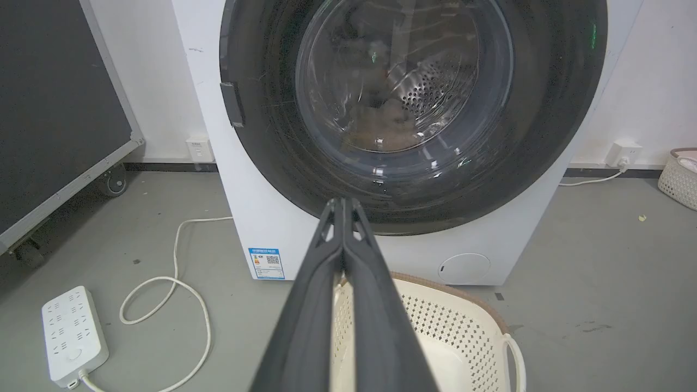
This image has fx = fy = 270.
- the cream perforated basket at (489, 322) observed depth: 17.7 inches
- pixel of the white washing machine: (256, 218)
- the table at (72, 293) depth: Not in this picture
